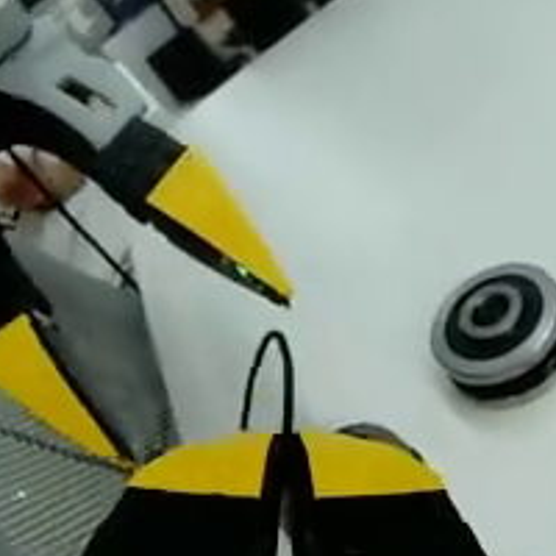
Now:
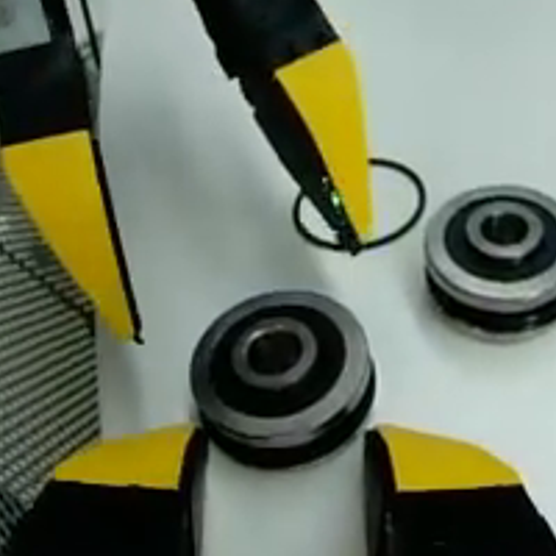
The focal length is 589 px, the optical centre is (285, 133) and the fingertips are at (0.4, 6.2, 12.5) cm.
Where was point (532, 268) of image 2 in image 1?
[525, 331]
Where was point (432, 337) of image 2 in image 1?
[463, 419]
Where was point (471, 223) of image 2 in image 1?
[462, 318]
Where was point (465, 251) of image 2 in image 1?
[465, 343]
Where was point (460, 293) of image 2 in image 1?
[471, 378]
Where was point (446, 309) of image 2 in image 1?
[468, 393]
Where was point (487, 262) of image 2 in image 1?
[486, 344]
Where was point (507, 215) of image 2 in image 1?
[490, 297]
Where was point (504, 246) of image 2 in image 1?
[495, 324]
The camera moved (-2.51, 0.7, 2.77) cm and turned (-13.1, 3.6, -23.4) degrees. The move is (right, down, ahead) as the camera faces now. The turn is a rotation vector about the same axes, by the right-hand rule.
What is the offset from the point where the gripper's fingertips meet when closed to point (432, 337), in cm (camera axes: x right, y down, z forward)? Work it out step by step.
In image 1: (463, 419)
Lens distortion: large, but it mostly cancels out here
Corrected for the turn = (463, 419) rotated by (13.1, -3.6, 23.4) degrees = (321, 302)
Parallax in x = 321 − 432 = -111 px
Pixels from centre = 321 − 285 = 36 px
Depth = (focal length × move right − pixels from centre × move ahead) / parallax = (589 × (-2.51) − 36 × 2.77) / (-111) = (-1478.39 − 99.72) / (-111) = -1578.11 / (-111) = 14.2 cm
Right of the camera ≈ 3.8 cm
Down from the camera ≈ 5.3 cm
Offset = (right, down, depth) − fingertips = (3.8, 5.3, 14.2) − (0.4, 6.2, 12.5) = (3.4, -0.9, 1.7) cm
Between the fingers? no
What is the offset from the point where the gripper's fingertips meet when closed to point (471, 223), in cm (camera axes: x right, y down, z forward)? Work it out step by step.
In image 1: (462, 318)
Lens distortion: large, but it mostly cancels out here
Corrected for the turn = (462, 318) rotated by (13.1, -3.6, 23.4) degrees = (359, 223)
Parallax in x = 359 − 471 = -112 px
Pixels from centre = 359 − 285 = 74 px
Depth = (focal length × move right − pixels from centre × move ahead) / parallax = (589 × (-2.51) − 74 × 2.77) / (-112) = (-1478.39 − 204.98) / (-112) = -1683.37 / (-112) = 15.0 cm
Right of the camera ≈ 4.9 cm
Down from the camera ≈ 2.4 cm
Offset = (right, down, depth) − fingertips = (4.9, 2.4, 15.0) − (0.4, 6.2, 12.5) = (4.5, -3.8, 2.5) cm
Between the fingers? no
